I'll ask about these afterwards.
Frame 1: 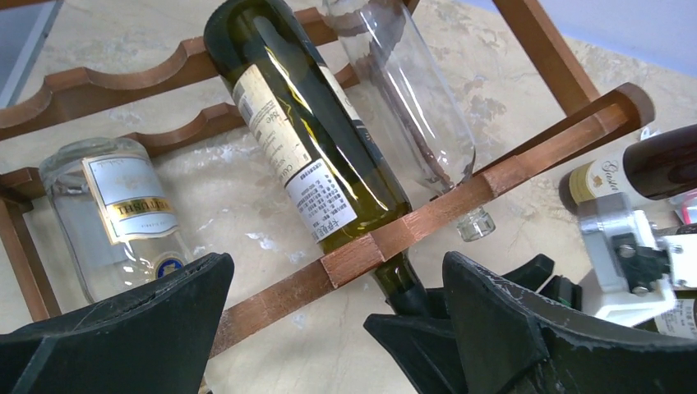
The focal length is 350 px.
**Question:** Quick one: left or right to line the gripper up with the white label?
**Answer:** left

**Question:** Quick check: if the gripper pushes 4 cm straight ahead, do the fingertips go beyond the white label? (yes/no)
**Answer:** No.

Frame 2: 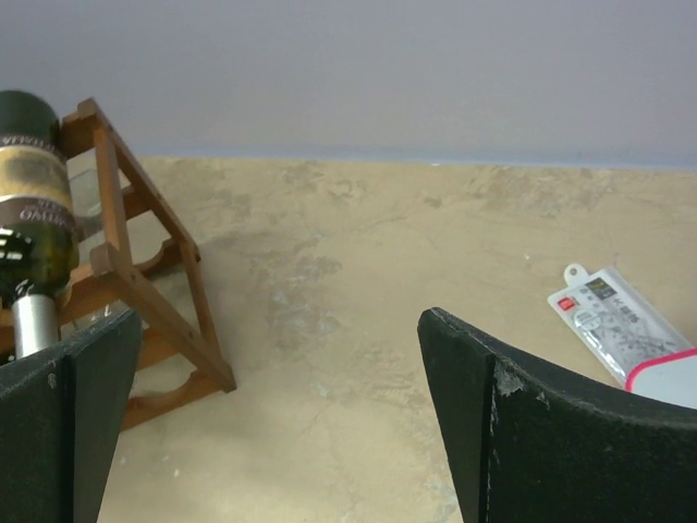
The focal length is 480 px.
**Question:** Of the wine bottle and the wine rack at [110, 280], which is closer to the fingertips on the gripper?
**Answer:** wine rack

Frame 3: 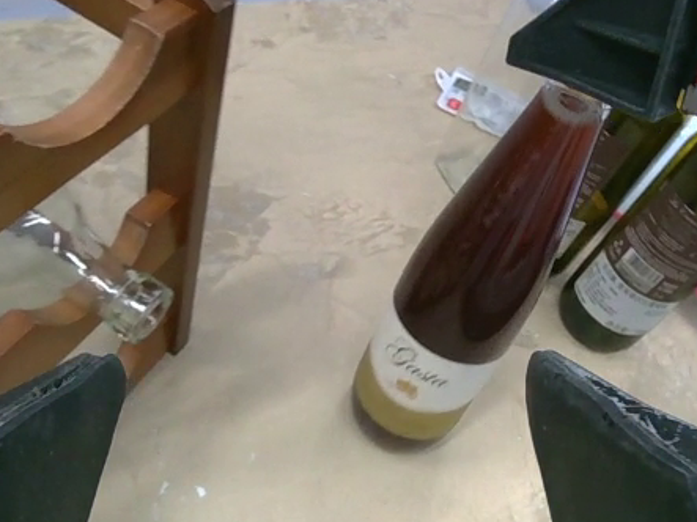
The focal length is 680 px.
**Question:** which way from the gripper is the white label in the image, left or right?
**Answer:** right

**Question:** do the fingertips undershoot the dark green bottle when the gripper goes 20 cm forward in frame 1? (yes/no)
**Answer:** No.

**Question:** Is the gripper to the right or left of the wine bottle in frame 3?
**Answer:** left

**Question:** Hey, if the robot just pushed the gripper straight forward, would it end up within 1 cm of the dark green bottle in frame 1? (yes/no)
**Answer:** No.

